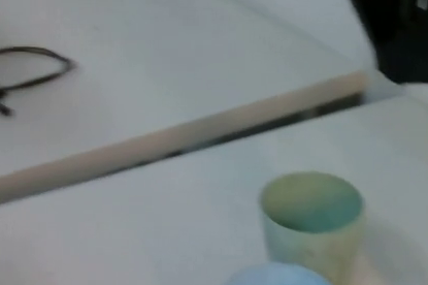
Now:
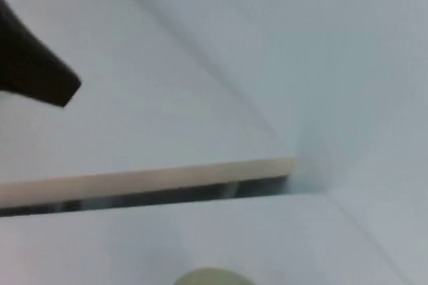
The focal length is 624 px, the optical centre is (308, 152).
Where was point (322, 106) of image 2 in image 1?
hidden
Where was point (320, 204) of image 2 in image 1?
[401, 106]
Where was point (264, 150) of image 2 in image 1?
[334, 69]
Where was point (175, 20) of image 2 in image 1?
out of view
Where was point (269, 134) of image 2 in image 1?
[336, 53]
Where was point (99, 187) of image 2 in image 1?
[182, 136]
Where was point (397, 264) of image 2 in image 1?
out of view
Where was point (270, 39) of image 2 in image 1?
out of view
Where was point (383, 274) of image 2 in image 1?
out of view
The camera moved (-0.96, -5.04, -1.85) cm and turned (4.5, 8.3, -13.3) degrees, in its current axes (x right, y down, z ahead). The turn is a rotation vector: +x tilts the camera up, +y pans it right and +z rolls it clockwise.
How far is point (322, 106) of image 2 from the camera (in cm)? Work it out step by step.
In image 1: hidden, so can't triangulate
Depth ≈ 85.4 cm
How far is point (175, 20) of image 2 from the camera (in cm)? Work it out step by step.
In image 1: out of view, so can't triangulate
Depth ≈ 114.7 cm
